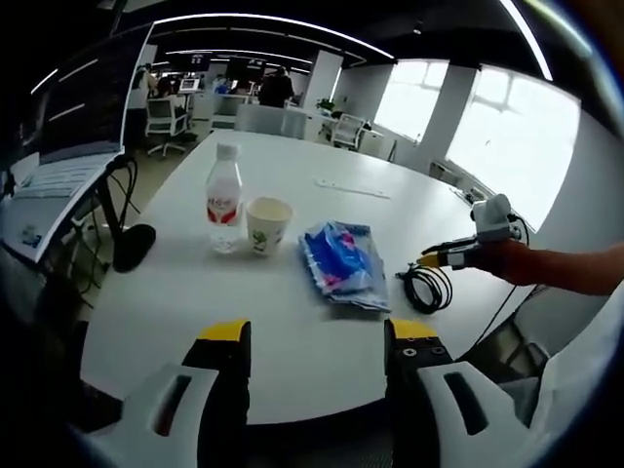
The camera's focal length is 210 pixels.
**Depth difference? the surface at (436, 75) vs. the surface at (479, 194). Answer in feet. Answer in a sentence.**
Depth difference is 3.5 feet.

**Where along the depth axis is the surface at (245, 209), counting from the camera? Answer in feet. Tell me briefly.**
Looks like 1.4 feet.

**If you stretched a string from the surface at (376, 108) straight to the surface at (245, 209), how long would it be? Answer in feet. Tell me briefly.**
16.2 feet

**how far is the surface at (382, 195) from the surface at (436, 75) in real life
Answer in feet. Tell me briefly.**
Straight line: 12.2 feet.

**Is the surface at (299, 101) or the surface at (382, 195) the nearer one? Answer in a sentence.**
The surface at (382, 195) is nearer the lens.

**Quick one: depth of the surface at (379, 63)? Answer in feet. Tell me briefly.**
12.7 feet, roughly.

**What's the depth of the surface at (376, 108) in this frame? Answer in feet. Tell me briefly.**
13.6 feet.

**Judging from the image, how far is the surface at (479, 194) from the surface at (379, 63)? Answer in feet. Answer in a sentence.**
I get 15.8 feet.

